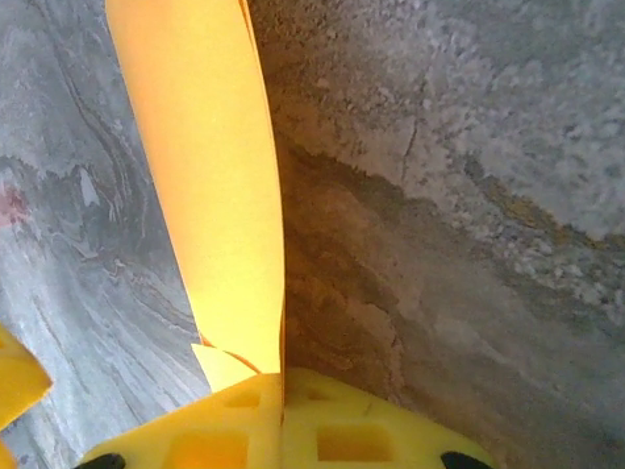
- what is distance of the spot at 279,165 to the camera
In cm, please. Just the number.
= 11.3
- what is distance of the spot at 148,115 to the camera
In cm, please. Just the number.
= 15.0
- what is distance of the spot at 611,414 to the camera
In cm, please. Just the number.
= 7.3
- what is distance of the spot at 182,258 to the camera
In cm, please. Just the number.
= 15.9
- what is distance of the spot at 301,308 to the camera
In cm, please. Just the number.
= 12.1
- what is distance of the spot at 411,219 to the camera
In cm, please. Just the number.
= 9.0
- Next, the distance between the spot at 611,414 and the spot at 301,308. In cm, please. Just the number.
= 6.5
